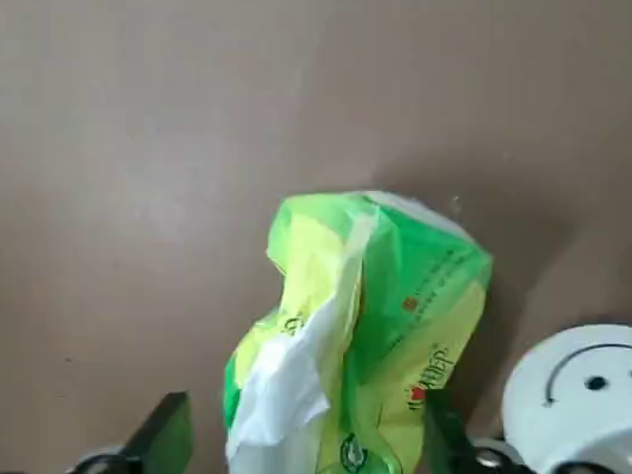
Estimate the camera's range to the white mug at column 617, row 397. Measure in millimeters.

137 millimeters

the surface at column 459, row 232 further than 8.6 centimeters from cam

yes

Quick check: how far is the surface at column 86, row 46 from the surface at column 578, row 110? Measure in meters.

0.25 meters

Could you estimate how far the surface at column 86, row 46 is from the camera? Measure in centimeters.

25 centimeters

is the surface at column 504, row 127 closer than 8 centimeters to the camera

no

